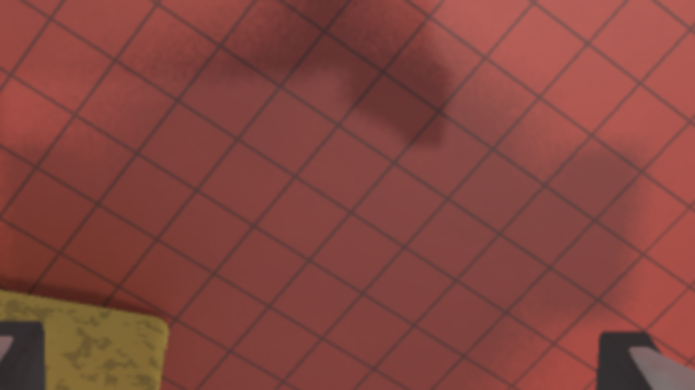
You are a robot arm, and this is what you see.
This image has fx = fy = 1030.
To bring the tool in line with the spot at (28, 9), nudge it left.
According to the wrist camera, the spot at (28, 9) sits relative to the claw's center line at 5 cm up.
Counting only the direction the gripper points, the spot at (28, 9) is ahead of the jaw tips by 6 cm.
